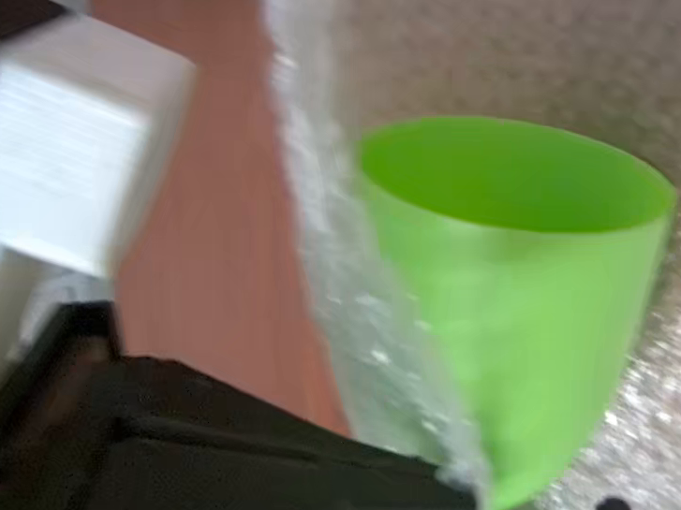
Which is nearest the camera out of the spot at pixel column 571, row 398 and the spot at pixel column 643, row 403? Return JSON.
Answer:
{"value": "spot at pixel column 571, row 398"}
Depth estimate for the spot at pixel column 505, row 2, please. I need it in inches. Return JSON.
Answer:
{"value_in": 7.5}
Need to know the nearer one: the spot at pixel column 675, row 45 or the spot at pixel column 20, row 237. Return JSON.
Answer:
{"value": "spot at pixel column 20, row 237"}
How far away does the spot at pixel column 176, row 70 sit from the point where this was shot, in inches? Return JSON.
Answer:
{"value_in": 4.0}
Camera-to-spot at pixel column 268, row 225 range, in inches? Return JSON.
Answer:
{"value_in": 13.9}
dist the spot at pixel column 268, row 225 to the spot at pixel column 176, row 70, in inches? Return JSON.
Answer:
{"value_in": 9.9}
